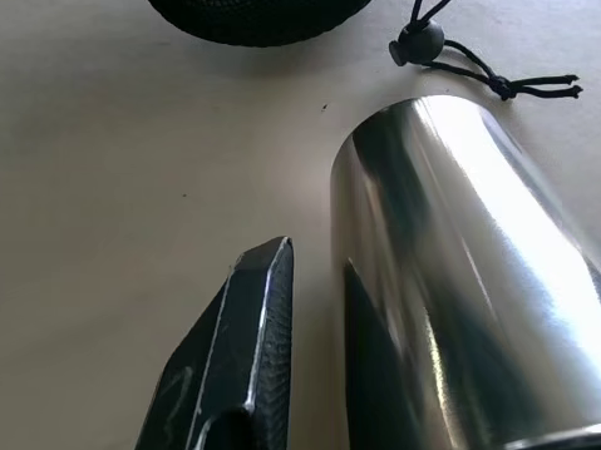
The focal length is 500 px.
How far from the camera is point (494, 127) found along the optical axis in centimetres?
11.8

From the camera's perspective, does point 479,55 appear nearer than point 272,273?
No

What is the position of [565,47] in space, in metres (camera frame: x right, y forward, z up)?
(0.100, 0.179, 0.067)

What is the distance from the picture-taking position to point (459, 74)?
17.6 centimetres

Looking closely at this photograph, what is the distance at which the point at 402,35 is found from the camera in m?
0.179

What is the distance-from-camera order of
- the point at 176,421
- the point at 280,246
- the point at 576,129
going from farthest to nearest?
the point at 576,129 > the point at 280,246 > the point at 176,421

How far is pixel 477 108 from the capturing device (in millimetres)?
123

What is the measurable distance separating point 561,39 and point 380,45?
69 mm

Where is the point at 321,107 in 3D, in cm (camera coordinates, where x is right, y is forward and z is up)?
(0.8, 17.2, 4.1)

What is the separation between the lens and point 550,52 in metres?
0.178

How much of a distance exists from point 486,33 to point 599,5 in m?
0.052

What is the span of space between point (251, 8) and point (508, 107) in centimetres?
9.6

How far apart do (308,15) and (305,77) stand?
2.2cm

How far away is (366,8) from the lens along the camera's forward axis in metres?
0.204

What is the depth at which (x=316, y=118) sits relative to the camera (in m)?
0.169

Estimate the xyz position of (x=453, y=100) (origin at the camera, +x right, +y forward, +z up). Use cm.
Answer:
(3.9, 12.2, 3.1)

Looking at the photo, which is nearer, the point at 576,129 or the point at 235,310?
the point at 235,310

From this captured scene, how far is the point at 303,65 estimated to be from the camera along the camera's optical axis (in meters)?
0.187

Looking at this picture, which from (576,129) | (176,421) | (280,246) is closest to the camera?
(176,421)

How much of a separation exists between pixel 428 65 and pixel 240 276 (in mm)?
133

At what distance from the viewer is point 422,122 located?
0.369ft

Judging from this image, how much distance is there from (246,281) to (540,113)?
0.426 feet

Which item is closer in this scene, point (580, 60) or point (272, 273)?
point (272, 273)
